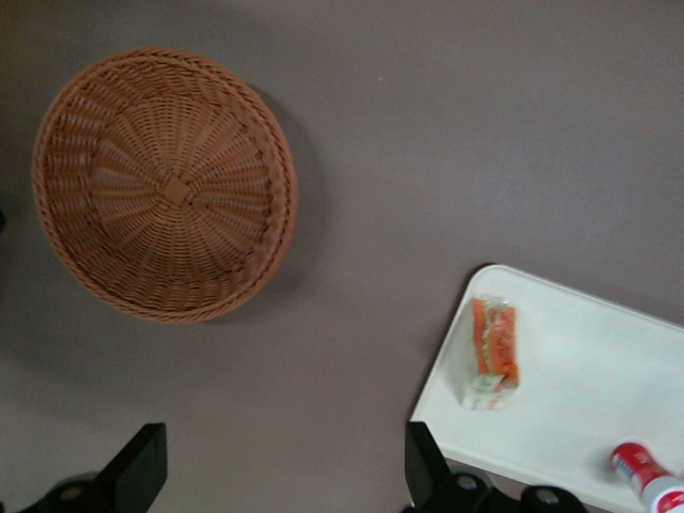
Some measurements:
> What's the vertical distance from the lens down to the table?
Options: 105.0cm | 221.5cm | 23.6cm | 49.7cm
49.7cm
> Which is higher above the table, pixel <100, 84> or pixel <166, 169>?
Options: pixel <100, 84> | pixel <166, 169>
pixel <100, 84>
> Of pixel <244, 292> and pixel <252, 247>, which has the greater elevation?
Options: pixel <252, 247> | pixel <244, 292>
pixel <244, 292>
